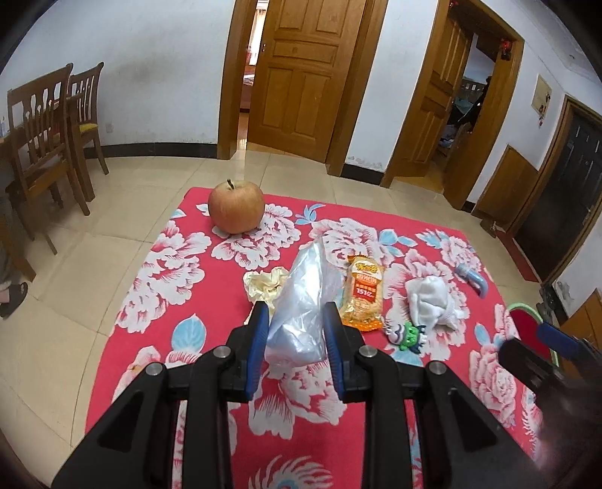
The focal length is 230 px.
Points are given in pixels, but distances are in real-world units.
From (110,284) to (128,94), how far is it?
1558mm

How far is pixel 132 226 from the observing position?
3.313ft

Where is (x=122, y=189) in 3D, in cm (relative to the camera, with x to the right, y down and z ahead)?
(-121.7, -41.1, 121.1)

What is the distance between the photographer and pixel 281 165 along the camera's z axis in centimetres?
173.0

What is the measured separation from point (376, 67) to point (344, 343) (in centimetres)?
172.7

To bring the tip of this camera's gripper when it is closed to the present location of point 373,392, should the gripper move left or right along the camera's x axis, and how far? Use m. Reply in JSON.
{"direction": "right", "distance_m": 0.022}

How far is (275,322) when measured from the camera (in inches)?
4.42

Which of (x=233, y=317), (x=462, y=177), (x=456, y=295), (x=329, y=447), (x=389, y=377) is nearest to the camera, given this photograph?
(x=389, y=377)

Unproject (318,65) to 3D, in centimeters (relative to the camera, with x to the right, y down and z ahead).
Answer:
(15.0, -141.5, 137.3)

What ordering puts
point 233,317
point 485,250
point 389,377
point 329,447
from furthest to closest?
point 485,250 → point 233,317 → point 329,447 → point 389,377

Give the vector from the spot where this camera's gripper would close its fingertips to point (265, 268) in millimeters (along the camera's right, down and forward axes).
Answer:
(-38, -13, 125)

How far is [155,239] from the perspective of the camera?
0.985 metres

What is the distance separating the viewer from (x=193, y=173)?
1.450m

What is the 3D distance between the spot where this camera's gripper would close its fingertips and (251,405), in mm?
97

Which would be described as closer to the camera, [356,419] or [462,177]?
[356,419]

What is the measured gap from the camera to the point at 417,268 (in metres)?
0.302

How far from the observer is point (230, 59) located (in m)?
1.116

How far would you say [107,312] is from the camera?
2.191 feet

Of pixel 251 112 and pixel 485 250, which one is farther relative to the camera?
pixel 251 112

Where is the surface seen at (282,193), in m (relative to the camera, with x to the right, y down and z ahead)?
(-0.103, -0.350, 1.437)

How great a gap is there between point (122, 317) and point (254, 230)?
193 millimetres

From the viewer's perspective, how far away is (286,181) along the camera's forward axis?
61.29 inches

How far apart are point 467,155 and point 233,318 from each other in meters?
2.468

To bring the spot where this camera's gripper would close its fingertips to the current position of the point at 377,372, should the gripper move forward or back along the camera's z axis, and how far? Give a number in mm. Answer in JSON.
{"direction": "back", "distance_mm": 66}

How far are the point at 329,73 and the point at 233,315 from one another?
185.7 cm

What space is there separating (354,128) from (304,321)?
1.695 m
